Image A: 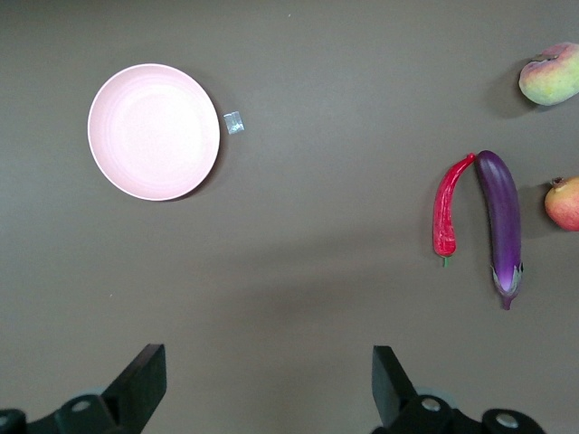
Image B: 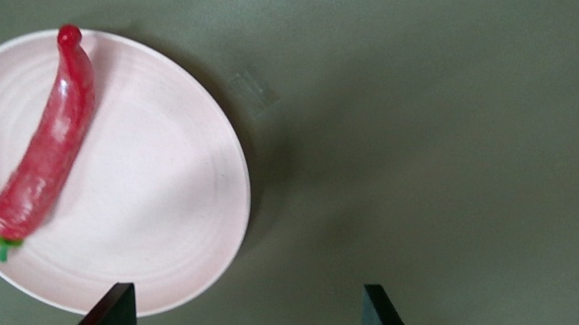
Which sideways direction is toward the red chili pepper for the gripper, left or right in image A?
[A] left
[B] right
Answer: [B] right
